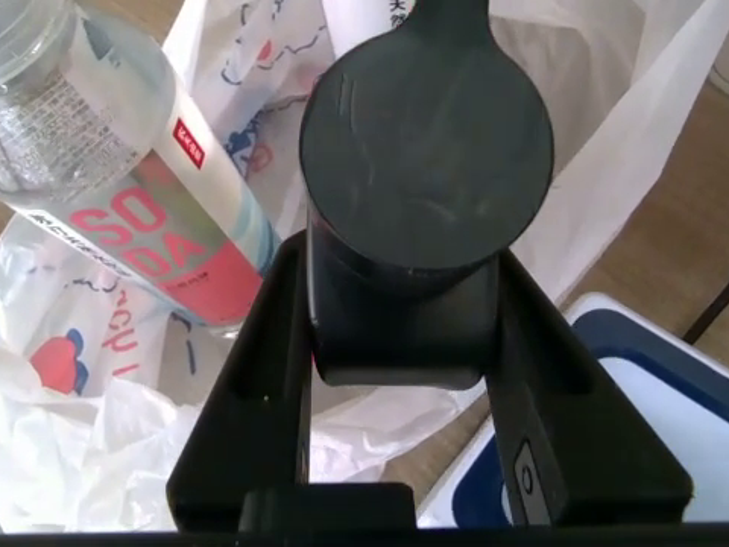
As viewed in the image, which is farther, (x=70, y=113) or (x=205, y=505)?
(x=70, y=113)

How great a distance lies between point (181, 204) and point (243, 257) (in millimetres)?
44

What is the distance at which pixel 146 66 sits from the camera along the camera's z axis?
118 mm

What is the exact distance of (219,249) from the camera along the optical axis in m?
0.167

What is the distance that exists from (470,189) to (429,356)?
1.58 inches

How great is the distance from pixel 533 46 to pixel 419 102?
26.2cm

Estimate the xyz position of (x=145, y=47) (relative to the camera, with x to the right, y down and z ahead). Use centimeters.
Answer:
(-5.5, -5.6, 12.1)

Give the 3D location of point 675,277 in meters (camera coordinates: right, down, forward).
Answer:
(0.150, 0.002, 0.242)

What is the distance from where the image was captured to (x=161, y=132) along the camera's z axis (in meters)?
0.122

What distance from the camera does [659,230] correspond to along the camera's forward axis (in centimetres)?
25.2

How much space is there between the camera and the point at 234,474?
2.73 inches

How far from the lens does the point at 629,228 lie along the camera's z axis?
25.4 centimetres

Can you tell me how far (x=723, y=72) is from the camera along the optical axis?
0.920 feet

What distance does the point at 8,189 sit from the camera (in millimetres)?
114

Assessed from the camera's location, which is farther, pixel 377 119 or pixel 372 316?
pixel 372 316

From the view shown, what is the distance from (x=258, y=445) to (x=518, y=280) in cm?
6.2

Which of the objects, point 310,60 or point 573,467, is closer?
point 573,467
